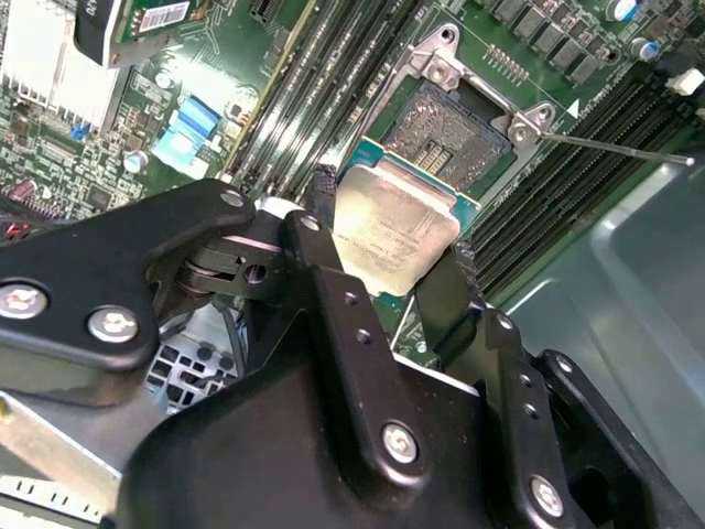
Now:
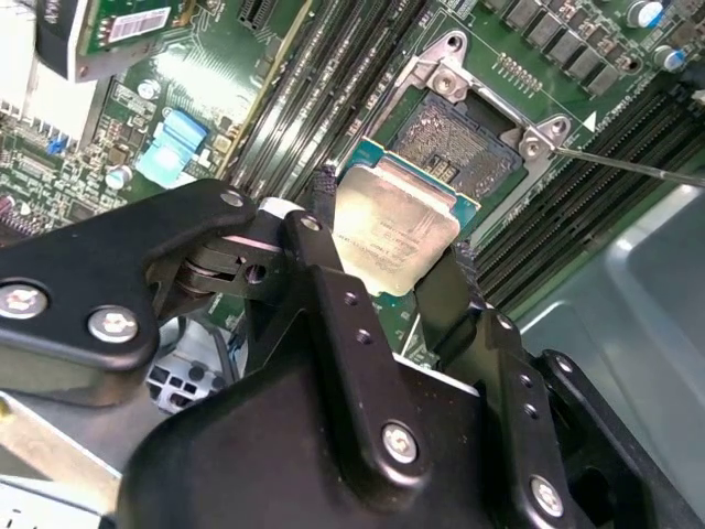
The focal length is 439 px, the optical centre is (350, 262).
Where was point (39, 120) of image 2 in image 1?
[63, 108]
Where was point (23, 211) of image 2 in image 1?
[45, 194]
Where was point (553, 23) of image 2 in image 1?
[537, 17]
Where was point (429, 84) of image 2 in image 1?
[424, 73]
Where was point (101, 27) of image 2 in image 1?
[134, 17]
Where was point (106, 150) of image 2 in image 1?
[124, 136]
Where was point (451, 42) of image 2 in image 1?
[444, 35]
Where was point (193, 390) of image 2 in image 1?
[201, 369]
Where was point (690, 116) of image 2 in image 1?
[664, 103]
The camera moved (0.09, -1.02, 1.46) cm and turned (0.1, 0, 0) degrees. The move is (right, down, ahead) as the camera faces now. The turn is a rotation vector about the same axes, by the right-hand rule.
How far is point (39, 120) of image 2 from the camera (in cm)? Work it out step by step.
Match in image 1: (63, 108)
Lens distortion: small
With the camera's turn undone = (63, 108) rotated by (-0.1, 0, 0) degrees = (63, 109)
Shift in x = 63 - 39 = 24 px
Pixels from centre = 63 - 350 = -287 px
Depth = (focal length · move right - pixels from centre · move ahead) / shift = (439 · 0.09 - (-287) · 1.46) / 24 = (39.51 - (-419.02)) / 24 = 458.53 / 24 = 19.1 cm
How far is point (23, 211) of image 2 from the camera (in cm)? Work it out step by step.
Match in image 1: (45, 194)
Lens distortion: small
With the camera's turn undone = (45, 194) rotated by (-0.1, 0, 0) degrees = (45, 195)
Shift in x = 45 - 23 = 22 px
Pixels from centre = 45 - 350 = -305 px
Depth = (focal length · move right - pixels from centre · move ahead) / shift = (439 · 0.09 - (-305) · 1.46) / 22 = (39.51 - (-445.3)) / 22 = 484.81 / 22 = 22.0 cm
